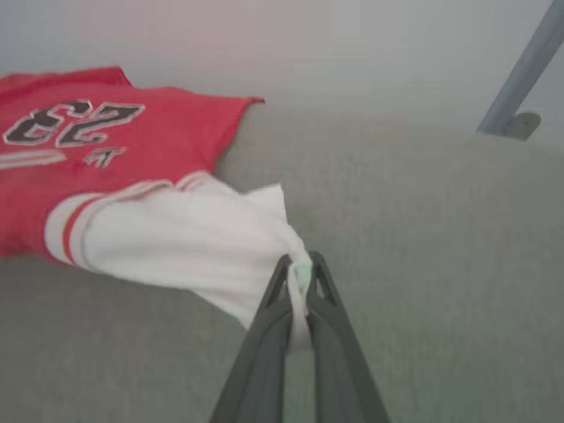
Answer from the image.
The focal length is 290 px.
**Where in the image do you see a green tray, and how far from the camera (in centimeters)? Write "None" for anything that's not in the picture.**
None

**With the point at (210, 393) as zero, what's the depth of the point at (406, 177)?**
8.1cm more distance.

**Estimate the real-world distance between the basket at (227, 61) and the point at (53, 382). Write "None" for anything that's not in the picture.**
None

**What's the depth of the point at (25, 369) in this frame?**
It's about 17.0cm away.

